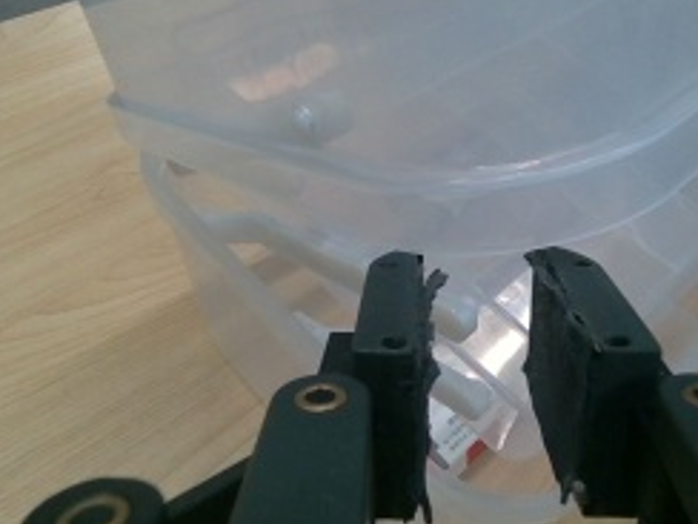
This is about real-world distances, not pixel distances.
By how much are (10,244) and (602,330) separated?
313mm

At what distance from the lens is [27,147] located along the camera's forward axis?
362 mm

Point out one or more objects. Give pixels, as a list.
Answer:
- box [496,61]

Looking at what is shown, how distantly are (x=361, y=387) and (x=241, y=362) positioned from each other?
19.8 cm

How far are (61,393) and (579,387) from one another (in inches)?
9.81

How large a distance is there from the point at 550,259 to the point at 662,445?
0.041 m

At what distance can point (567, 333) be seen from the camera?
0.272 ft

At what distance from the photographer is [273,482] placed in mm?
61

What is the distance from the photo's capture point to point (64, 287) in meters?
0.305

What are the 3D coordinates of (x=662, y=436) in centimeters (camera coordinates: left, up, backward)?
(-3.6, -2.0, -6.8)

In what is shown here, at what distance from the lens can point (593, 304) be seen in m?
0.083

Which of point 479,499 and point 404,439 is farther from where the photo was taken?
point 479,499

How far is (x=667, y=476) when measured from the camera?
0.222ft

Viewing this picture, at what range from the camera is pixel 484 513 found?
0.501 feet

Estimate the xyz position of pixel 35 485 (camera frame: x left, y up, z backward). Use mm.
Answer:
(119, -86, -250)

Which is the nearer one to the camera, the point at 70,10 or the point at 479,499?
the point at 479,499

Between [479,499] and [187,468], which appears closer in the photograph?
[479,499]

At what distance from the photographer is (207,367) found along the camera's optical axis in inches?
11.16
